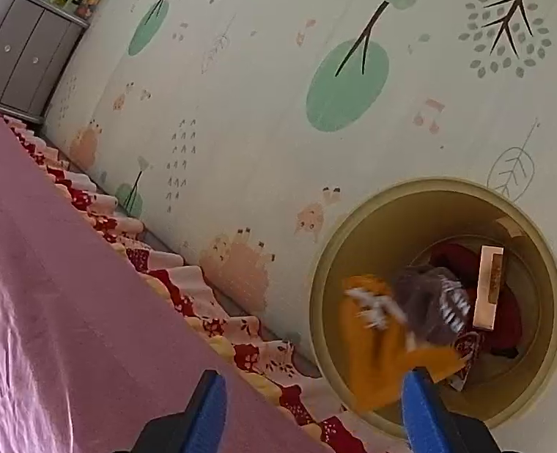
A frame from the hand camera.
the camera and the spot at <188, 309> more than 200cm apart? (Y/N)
N
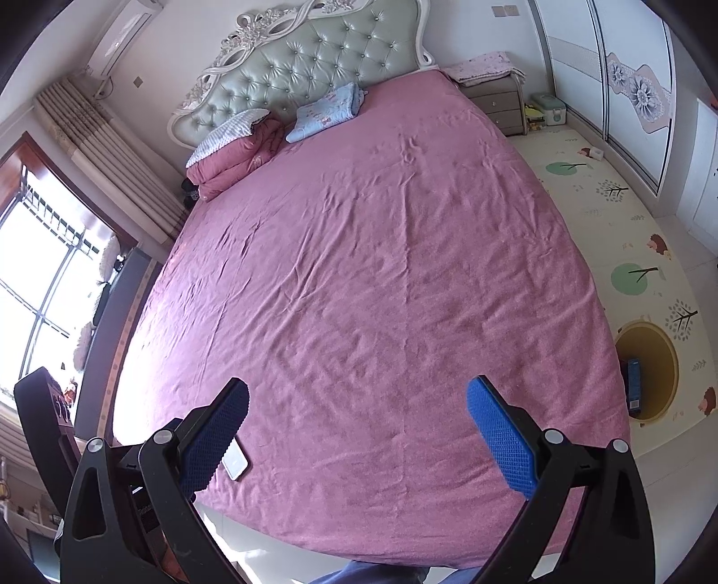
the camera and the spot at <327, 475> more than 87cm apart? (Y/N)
N
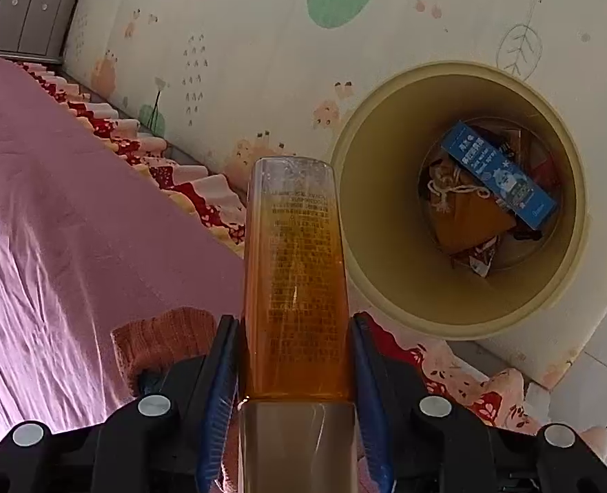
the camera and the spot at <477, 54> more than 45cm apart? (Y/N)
Y
